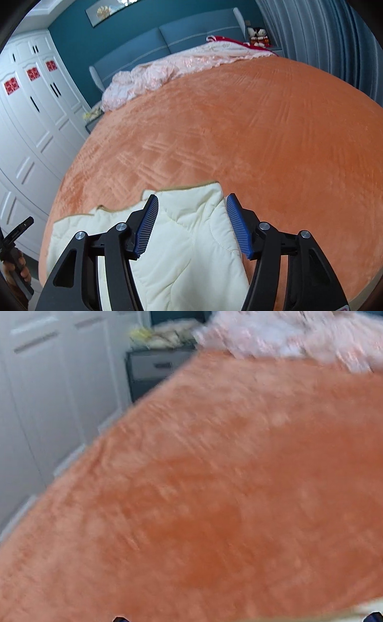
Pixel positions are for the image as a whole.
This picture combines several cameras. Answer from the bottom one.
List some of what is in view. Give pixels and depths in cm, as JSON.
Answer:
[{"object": "bed", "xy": [272, 505], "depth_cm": 42.0}]

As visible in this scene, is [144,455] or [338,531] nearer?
[338,531]

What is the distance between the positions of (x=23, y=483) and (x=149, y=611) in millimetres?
996

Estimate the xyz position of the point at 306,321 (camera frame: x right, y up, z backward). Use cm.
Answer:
(43.7, 62.0, -113.7)

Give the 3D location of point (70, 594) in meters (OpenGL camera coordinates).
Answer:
(-0.145, -0.138, -0.321)

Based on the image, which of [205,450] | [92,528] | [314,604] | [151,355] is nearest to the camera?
[314,604]

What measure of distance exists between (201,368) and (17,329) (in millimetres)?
718

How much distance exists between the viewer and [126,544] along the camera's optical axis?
1.246 ft

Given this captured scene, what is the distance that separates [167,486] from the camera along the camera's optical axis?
1.574ft

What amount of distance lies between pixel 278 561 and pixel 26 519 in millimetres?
390

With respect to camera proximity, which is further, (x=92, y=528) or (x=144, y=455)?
(x=144, y=455)

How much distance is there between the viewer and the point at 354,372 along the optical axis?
990 millimetres

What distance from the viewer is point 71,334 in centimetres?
125.9

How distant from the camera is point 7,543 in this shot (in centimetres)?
41.3

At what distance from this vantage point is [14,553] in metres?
0.391

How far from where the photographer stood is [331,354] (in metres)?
1.065

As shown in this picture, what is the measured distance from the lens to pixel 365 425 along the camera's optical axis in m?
0.619

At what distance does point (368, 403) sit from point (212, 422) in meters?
0.436
